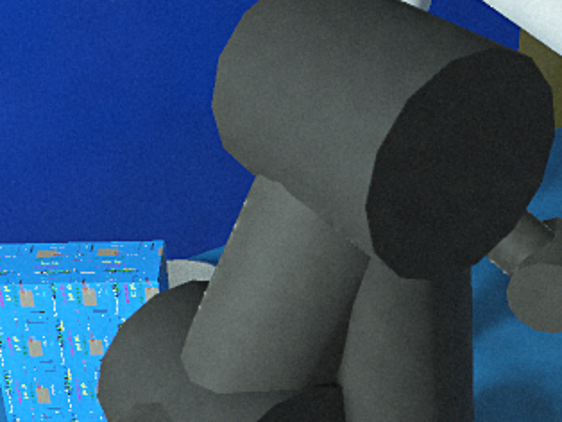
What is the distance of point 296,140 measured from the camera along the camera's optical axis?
48.2 cm

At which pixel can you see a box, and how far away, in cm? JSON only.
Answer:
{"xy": [63, 333], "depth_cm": 100.0}

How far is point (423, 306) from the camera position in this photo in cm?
52.9

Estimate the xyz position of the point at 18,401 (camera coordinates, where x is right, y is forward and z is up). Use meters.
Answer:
(-0.235, 1.039, -0.171)

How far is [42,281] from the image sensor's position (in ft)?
3.206

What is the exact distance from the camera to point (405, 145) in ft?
1.476

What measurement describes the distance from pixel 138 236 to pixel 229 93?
103.4cm

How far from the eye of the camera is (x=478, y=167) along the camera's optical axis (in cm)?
48.1

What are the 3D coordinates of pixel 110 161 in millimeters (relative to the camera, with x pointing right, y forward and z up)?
(-215, 1459, 62)

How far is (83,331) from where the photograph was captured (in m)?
0.999

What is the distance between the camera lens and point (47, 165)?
4.635 feet

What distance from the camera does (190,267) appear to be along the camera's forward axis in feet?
4.307
